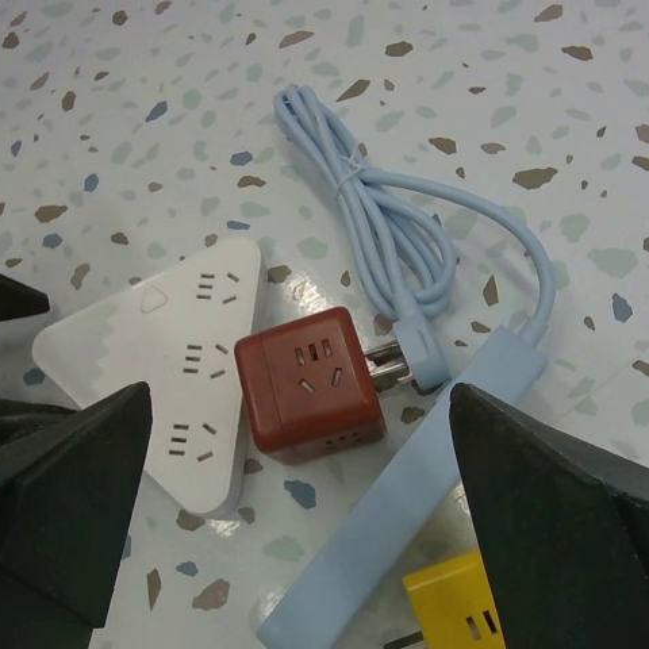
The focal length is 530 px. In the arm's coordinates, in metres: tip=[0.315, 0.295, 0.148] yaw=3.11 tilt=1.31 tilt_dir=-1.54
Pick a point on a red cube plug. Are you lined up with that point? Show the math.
Red cube plug: pixel (310, 395)
Spot straight below the gripper: (357, 476)
Error right in the picture ≈ -0.013 m
Error up in the picture ≈ 0.026 m
Picture right, in the arm's axes = (cos(yaw), sin(yaw)) = (cos(3.11), sin(3.11)) = (-1.000, 0.032)
Picture up, in the arm's axes = (-sin(yaw), cos(yaw)) = (-0.032, -1.000)
Move = error right × picture right + error up × picture up = -0.013 × (-1.000, 0.032) + 0.026 × (-0.032, -1.000) = (0.012, -0.026) m
Goal = tip + move = (0.315, 0.295) + (0.012, -0.026) = (0.327, 0.269) m
Length of the move = √(0.012² + (-0.026)²) = 0.029 m
Lined up (within 0.02 m)? 0.029 ≥ 0.02, so no
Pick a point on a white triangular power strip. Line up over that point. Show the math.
White triangular power strip: pixel (168, 331)
Spot straight below the gripper: (357, 476)
Error right in the picture ≈ -0.093 m
Error up in the picture ≈ 0.072 m
Picture right, in the arm's axes = (cos(yaw), sin(yaw)) = (cos(3.11), sin(3.11)) = (-1.000, 0.032)
Picture up, in the arm's axes = (-sin(yaw), cos(yaw)) = (-0.032, -1.000)
Move = error right × picture right + error up × picture up = -0.093 × (-1.000, 0.032) + 0.072 × (-0.032, -1.000) = (0.091, -0.075) m
Goal = tip + move = (0.315, 0.295) + (0.091, -0.075) = (0.406, 0.220) m
Length of the move = √(0.091² + (-0.075)²) = 0.118 m
Lined up already (within 0.02 m)? 0.118 ≥ 0.02, so no
